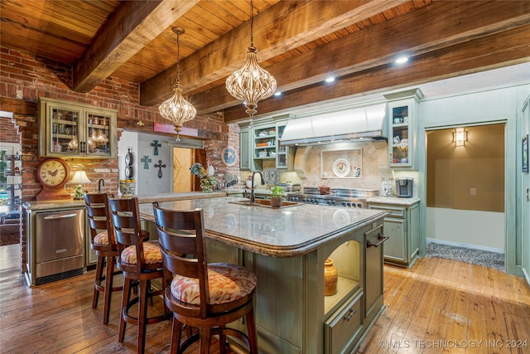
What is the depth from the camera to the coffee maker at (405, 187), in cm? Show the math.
Edges: (404, 177), (404, 197)
True size across the view ≈ 31.0 cm
Size in pixels = 197 − 177 = 20 px
Focal length ≈ 250 px
Depth = focal length × true size ÷ size in pixels = 250 × 31.0 ÷ 20 = 387.5 cm
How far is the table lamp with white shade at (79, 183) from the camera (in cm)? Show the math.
Edges: (86, 173), (74, 194)
True size across the view ≈ 32.2 cm
Size in pixels = √((86 − 74)² + (194 − 173)²) = 24 px
Depth = focal length × true size ÷ size in pixels = 250 × 32.2 ÷ 24 = 335.4 cm
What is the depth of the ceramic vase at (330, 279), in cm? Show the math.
Edges: (331, 258), (331, 296)
True size across the view ≈ 26.0 cm
Size in pixels = 296 − 258 = 38 px
Depth = focal length × true size ÷ size in pixels = 250 × 26.0 ÷ 38 = 171.1 cm
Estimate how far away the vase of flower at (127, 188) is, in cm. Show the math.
Edges: (127, 179), (127, 196)
True size across the view ≈ 26.3 cm
Size in pixels = 196 − 179 = 17 px
Depth = focal length × true size ÷ size in pixels = 250 × 26.3 ÷ 17 = 386.8 cm
